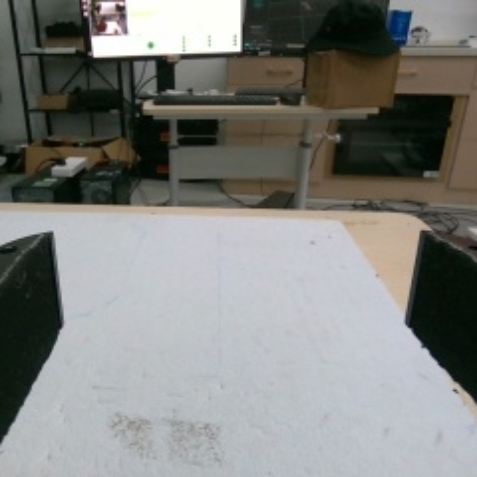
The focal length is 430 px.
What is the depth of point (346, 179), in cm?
274.8
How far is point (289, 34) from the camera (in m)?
1.75
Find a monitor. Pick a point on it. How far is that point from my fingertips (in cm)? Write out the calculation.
Where the fingertips would meet: pixel (222, 263), depth ≈ 11.2 cm
Monitor: pixel (134, 28), depth ≈ 169.3 cm
Ahead = object depth − fingertip depth = 169.3 − 11.2 = 158.1 cm
Right of the fingertips ≈ -22.2 cm
Down from the fingertips ≈ -82.9 cm
Total distance = √(ahead² + right² + down²) = √(158.1² + (-22.2)² + (-82.9)²) = 179.9 cm
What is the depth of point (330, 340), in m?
0.27
